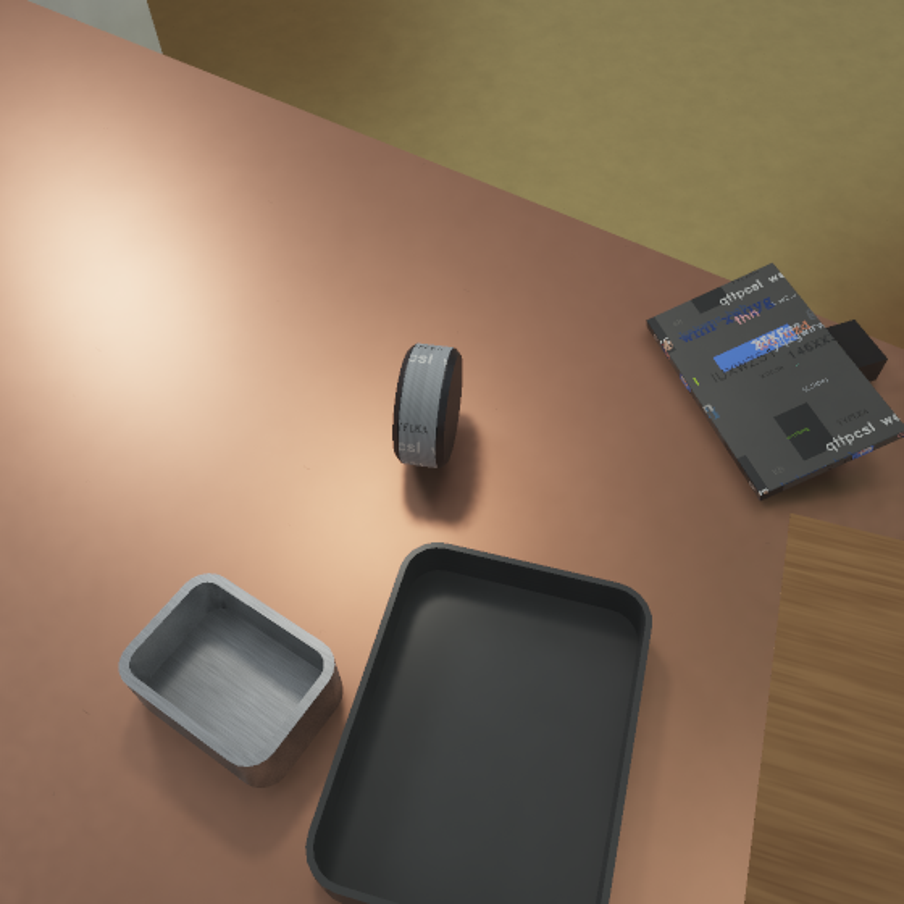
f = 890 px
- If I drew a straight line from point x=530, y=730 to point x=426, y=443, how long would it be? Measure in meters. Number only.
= 0.193
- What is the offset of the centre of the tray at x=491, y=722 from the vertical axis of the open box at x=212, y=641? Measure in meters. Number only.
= 0.157
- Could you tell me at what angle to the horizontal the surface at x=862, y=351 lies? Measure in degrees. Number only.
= 0
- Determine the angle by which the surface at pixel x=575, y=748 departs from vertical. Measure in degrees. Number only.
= 90
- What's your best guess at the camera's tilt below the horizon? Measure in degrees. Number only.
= 55
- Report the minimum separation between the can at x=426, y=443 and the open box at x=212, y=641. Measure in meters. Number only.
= 0.136
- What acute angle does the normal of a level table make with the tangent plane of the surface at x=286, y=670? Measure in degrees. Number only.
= 90
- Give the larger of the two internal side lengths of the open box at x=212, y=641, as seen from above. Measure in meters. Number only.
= 0.101
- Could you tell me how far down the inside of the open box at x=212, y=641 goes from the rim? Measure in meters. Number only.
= 0.036
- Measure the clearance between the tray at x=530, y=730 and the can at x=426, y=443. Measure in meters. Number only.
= 0.061
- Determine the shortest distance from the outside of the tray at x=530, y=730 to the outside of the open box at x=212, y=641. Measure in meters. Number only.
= 0.015
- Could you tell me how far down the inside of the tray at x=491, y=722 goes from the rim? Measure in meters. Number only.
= 0.030
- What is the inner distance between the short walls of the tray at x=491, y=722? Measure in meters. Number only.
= 0.203
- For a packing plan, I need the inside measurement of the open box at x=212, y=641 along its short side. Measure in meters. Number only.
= 0.070
